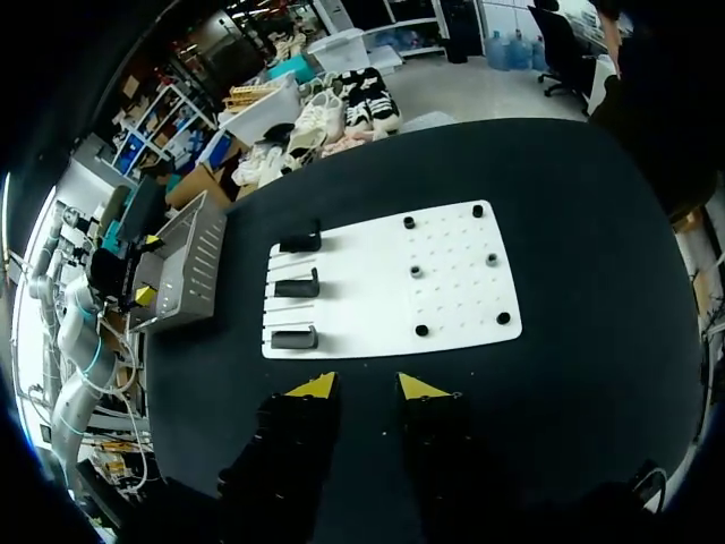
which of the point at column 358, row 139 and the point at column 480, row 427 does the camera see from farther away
the point at column 358, row 139
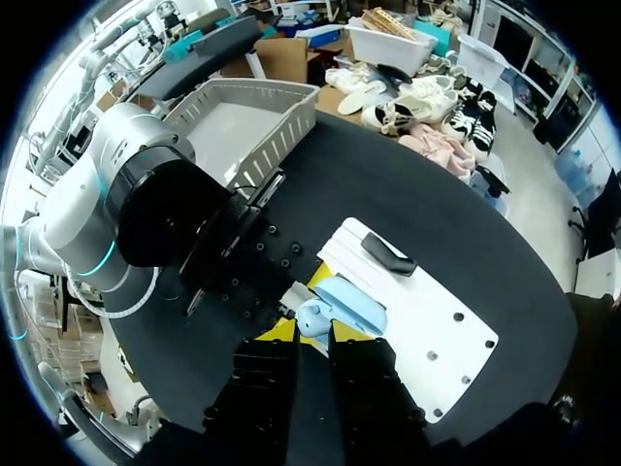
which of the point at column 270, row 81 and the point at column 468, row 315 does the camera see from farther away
the point at column 270, row 81
